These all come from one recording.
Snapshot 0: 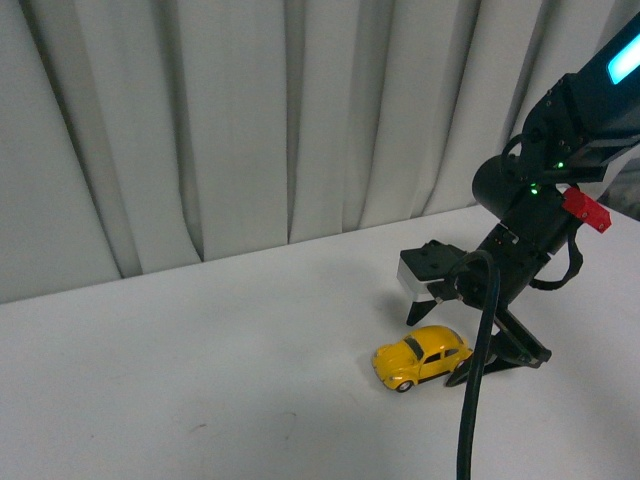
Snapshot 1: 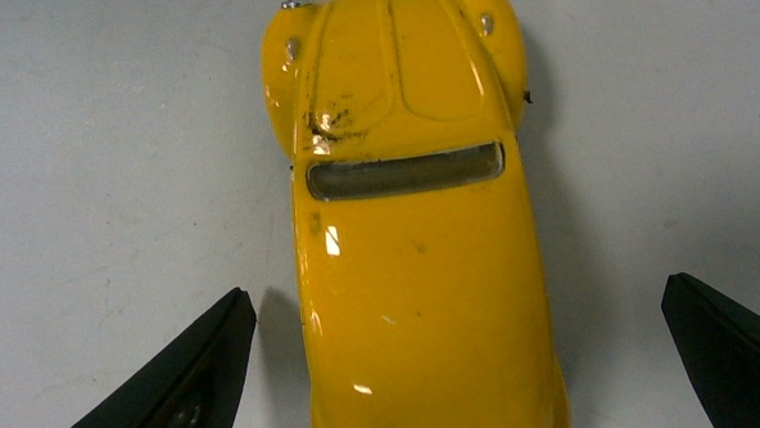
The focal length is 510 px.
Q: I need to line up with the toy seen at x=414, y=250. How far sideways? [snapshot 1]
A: Left 0.005 m.
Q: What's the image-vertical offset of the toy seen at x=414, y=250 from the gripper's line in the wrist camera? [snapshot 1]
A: Up 0.019 m.
